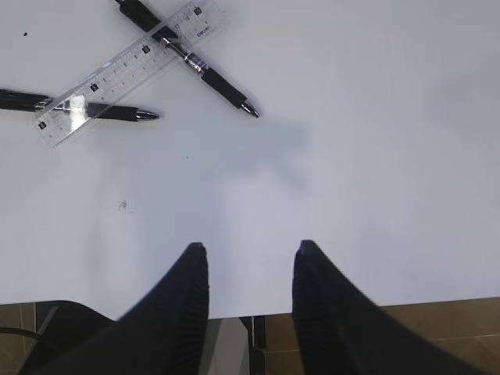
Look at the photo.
My fingers reach the ruler @ 198,19 once I move 33 mm left, 58 mm up and 221 mm forward.
Moving straight along its axis, the tool tip reaches the level of the black pen @ 12,101 after 204 mm.
From the hand's current position, the black pen @ 12,101 is to the left.
